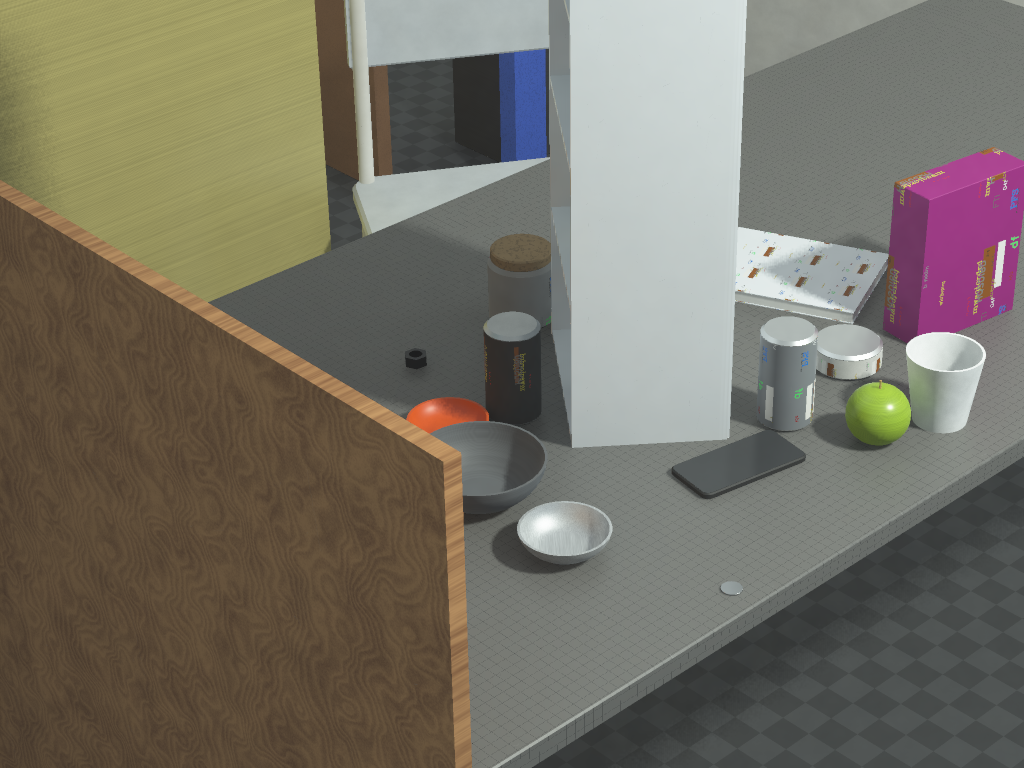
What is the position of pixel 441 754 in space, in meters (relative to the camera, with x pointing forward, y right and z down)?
(2.038, -0.065, 0.341)

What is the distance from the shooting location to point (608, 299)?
2.459 m

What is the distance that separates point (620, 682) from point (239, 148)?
1.868 metres

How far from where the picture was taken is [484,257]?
2960 millimetres

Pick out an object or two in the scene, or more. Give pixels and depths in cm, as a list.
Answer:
- bowl [495,463]: 251.1 cm

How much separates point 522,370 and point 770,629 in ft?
4.080

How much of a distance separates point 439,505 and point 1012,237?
3.746ft

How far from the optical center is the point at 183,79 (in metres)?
3.684

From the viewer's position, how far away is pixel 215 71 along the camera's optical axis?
3.724 m

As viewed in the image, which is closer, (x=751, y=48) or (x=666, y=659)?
(x=666, y=659)

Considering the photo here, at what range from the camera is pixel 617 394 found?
252.5 centimetres

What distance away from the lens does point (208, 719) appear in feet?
7.836

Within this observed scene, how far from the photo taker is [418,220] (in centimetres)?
305.6

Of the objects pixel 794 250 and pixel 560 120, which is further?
pixel 794 250

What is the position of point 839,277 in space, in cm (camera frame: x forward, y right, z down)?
(286.2, 42.3, -13.8)

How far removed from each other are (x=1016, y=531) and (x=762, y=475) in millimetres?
1518

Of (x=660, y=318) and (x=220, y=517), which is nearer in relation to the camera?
(x=220, y=517)

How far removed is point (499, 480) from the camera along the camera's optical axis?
249.5cm
